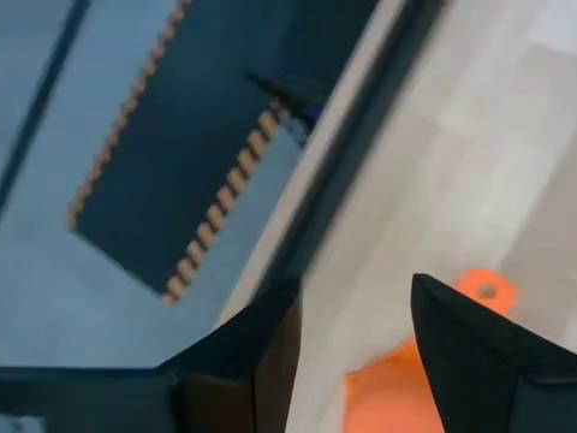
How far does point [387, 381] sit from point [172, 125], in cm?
~112.7 centimetres
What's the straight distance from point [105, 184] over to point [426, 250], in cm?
~124.9 centimetres
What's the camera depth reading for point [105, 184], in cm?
~128.0 centimetres
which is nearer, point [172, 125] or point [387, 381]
point [387, 381]
